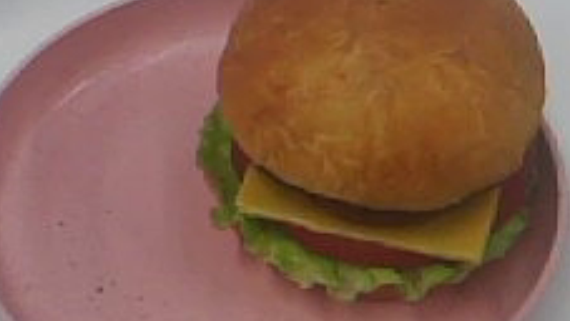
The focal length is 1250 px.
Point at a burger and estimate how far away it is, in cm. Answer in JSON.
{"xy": [370, 136], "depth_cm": 35.9}
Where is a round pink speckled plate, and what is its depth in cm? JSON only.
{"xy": [139, 304], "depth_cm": 42.7}
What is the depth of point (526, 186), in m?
0.414
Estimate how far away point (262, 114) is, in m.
0.377
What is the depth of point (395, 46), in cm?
36.1
